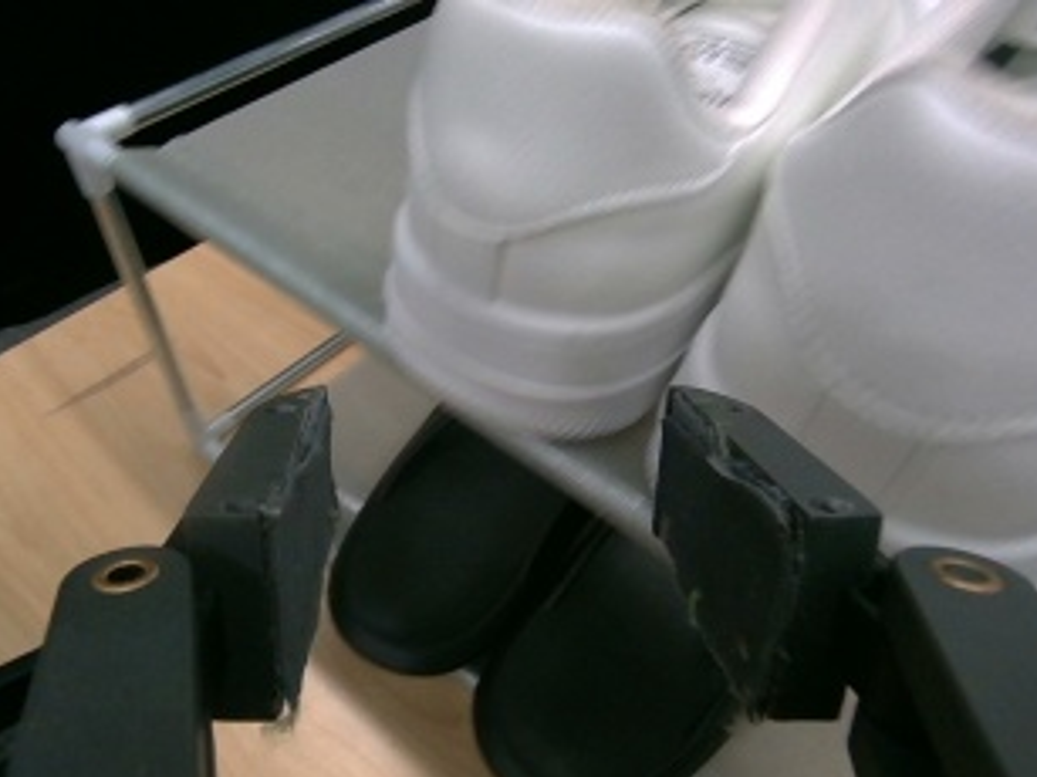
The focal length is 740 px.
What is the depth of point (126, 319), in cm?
50.2
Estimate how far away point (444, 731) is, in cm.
32.9
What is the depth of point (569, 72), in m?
0.133
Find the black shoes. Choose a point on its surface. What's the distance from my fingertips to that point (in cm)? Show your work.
Where the fingertips would meet: pixel (495, 447), depth ≈ 11.2 cm
Black shoes: pixel (467, 559), depth ≈ 34.4 cm
Forward = object depth − fingertip depth = 34.4 − 11.2 = 23.2 cm
Right of the fingertips ≈ 0.5 cm
Down from the fingertips ≈ 6.6 cm
Straight-line distance = √(forward² + right² + down²) = √(23.2² + 0.5² + 6.6²) = 24.1 cm
